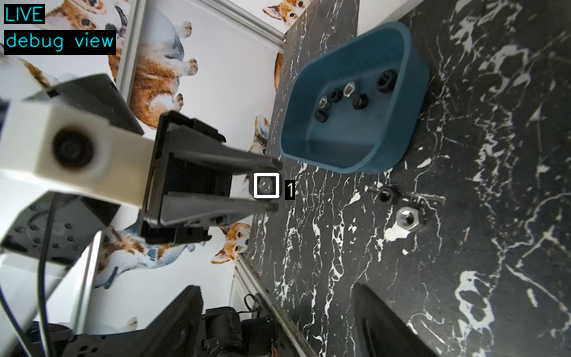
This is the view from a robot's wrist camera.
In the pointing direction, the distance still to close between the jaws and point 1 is 2.6 inches.
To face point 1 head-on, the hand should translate 0.4 inches left and 0.8 inches up.
